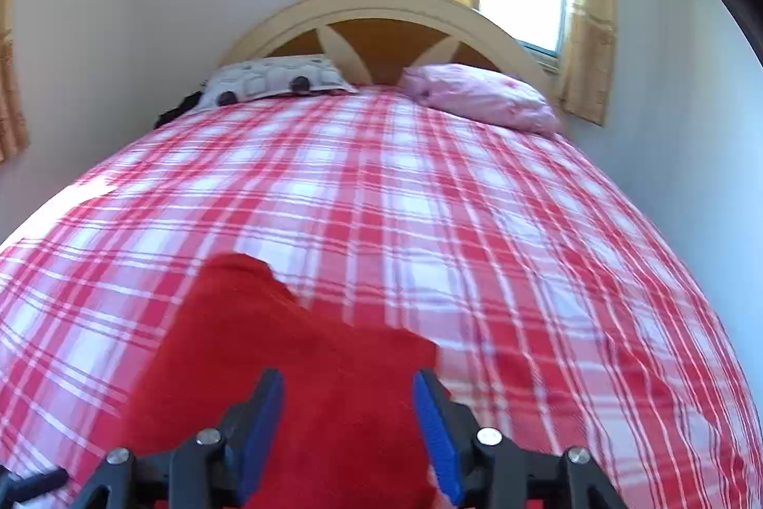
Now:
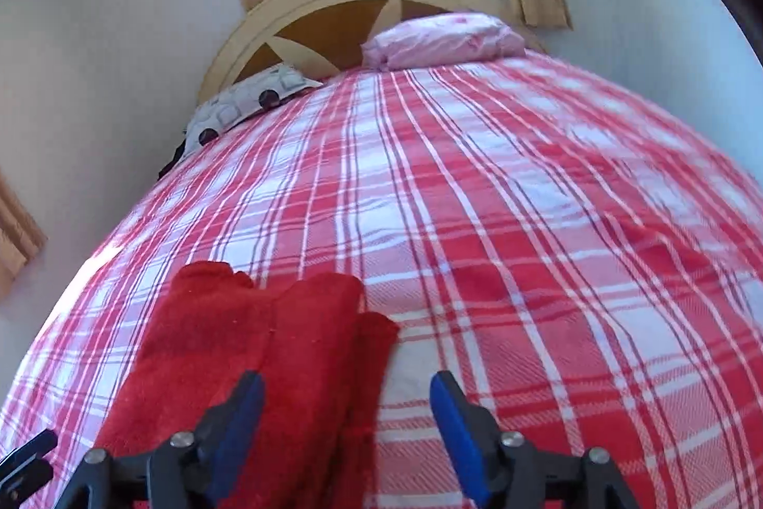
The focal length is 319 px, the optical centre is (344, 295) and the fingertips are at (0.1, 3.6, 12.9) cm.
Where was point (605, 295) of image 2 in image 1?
[597, 403]
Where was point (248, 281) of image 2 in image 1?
[290, 296]
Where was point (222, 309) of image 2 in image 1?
[272, 323]
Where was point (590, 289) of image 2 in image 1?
[588, 396]
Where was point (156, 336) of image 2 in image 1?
[187, 328]
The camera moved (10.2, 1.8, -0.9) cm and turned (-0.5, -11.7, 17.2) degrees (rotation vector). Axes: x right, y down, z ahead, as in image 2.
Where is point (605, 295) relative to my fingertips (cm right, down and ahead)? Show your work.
In image 1: (597, 403)
Lens distortion: too large to triangulate
Depth ≈ 16.2 cm
Right of the camera ≈ 17.7 cm
Down from the camera ≈ 0.0 cm
From the fingertips = (right, down, depth) − fingertips = (17.7, 0.0, 16.2) − (0.1, 3.6, 12.9) = (17.6, -3.6, 3.3) cm
Between the fingers? no
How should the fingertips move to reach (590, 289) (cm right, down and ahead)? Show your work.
In image 1: (588, 396)
Lens distortion: too large to triangulate
Depth ≈ 16.9 cm
Right of the camera ≈ 16.8 cm
Down from the camera ≈ -0.4 cm
From the fingertips = (right, down, depth) − fingertips = (16.8, -0.4, 16.9) − (0.1, 3.6, 12.9) = (16.7, -4.0, 4.0) cm
Between the fingers? no
